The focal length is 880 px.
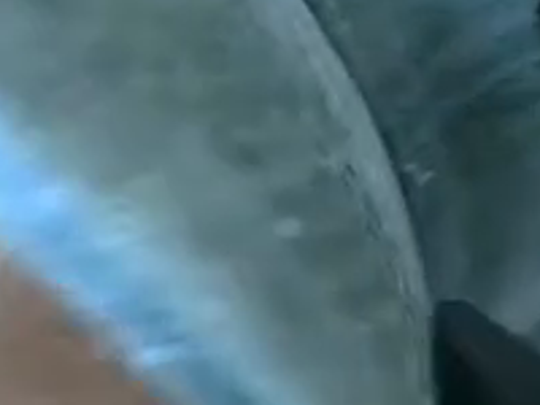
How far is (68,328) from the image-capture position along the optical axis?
185 mm

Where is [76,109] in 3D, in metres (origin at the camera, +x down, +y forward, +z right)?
(-0.009, 0.082, -0.018)

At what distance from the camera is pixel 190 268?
0.079 meters

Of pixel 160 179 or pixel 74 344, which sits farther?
pixel 74 344

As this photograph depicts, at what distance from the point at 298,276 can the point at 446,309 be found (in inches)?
0.83

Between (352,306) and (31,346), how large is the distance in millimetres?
101

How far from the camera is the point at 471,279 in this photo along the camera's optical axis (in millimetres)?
161

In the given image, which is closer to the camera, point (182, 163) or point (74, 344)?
point (182, 163)

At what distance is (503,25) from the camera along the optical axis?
0.164m

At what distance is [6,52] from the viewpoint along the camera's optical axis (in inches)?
3.16

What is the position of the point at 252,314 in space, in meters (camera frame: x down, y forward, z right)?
(0.010, 0.082, -0.001)

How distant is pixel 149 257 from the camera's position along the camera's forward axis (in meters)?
0.076

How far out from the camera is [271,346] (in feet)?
0.264

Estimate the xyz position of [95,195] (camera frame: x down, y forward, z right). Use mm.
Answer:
(-1, 77, -15)

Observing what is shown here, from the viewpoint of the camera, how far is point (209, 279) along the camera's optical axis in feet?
0.262

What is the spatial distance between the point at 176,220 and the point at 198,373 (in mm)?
15

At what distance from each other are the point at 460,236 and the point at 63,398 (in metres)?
0.085

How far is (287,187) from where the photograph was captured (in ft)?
0.323

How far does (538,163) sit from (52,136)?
116 mm

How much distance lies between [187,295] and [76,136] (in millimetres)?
18
